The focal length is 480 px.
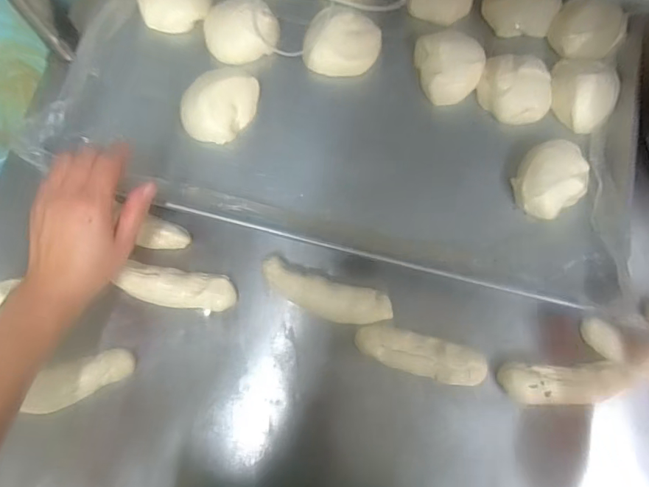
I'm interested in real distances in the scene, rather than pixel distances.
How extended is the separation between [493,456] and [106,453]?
0.38 metres

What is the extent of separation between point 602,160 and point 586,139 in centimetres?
3.4

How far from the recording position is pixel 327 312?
0.48 meters

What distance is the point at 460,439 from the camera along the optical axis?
481 mm

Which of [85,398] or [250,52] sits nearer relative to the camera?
[85,398]

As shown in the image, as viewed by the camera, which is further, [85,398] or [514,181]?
[514,181]

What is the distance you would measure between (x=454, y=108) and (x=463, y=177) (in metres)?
0.09

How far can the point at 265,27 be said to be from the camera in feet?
1.78

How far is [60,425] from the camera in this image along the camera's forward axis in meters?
0.47

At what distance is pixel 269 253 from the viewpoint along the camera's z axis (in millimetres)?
504

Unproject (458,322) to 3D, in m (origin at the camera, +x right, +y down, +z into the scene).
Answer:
(0.140, 0.082, 0.505)

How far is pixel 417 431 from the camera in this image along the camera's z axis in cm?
48.2

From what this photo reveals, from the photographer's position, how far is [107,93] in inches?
20.22

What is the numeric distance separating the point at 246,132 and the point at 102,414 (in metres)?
0.33

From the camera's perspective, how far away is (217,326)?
49.5cm

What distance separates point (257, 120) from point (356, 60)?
0.431 feet

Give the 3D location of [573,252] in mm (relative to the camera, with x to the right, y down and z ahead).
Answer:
(263, 9, 513)

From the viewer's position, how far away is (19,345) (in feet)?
1.14

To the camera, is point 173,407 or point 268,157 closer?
point 173,407

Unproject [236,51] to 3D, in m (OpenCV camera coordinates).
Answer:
(-0.101, -0.221, 0.551)

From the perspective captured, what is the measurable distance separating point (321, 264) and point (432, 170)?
0.16m
